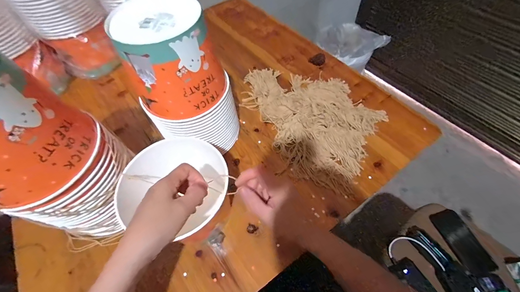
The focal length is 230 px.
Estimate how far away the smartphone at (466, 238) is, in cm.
65.7
